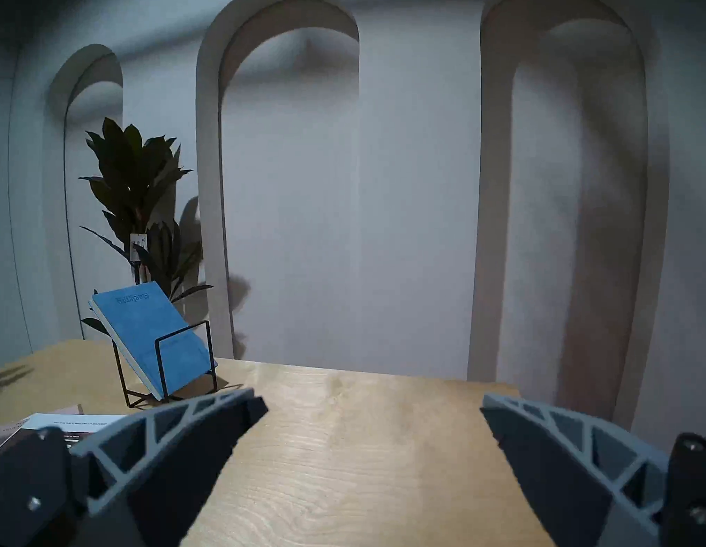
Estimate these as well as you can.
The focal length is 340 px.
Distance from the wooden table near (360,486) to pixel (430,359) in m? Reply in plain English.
In the real scene, pixel (430,359) and the wooden table near (360,486) are separated by 1.17 metres, point to point.
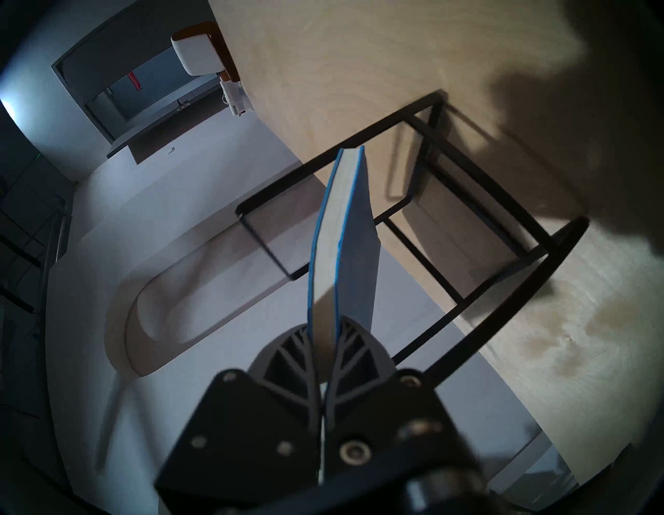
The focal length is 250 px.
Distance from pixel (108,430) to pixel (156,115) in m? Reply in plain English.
In the real scene, pixel (156,115) and pixel (108,430) are separated by 3.26 metres, point to point.
